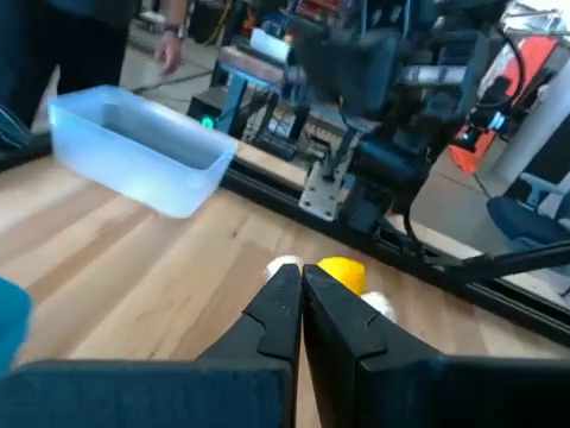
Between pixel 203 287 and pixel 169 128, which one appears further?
pixel 169 128

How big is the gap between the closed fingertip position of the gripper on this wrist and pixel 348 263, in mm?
279

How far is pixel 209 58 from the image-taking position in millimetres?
4833

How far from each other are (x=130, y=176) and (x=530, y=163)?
401.3 cm

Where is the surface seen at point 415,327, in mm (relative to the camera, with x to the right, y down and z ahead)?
(138, 121, 415)

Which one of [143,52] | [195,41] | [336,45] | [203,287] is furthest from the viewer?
[195,41]

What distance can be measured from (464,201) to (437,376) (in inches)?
145.02

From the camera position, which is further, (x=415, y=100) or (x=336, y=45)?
(x=415, y=100)

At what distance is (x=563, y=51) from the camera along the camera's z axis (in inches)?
153.98

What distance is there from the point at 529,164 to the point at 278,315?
419.6 cm

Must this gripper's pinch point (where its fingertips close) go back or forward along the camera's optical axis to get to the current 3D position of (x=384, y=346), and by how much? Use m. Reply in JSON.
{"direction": "back", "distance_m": 0.048}

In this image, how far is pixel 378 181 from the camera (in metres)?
0.466

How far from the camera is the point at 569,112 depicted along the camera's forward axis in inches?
135.84

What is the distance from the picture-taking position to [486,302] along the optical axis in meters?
0.499

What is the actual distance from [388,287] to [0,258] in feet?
1.280

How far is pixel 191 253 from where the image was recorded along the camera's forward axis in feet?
1.237

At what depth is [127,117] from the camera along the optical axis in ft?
1.640

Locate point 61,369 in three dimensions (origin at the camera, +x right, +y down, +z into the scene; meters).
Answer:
(-0.020, 0.014, 0.033)

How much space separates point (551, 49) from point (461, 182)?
1.569 meters

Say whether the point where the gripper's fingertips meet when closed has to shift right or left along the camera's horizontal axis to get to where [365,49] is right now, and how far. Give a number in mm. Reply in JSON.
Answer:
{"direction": "right", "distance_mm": 55}

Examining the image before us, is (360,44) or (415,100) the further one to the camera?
(415,100)

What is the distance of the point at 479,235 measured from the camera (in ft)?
9.282

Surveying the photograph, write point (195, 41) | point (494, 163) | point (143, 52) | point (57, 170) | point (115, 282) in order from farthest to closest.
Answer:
point (195, 41), point (494, 163), point (143, 52), point (57, 170), point (115, 282)

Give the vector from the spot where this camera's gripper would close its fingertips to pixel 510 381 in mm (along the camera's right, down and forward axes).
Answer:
(16, -5, -74)

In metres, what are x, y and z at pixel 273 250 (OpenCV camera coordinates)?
(-0.013, 0.041, 0.437)

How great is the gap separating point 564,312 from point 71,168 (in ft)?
2.143

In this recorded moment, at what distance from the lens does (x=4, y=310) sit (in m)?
0.201
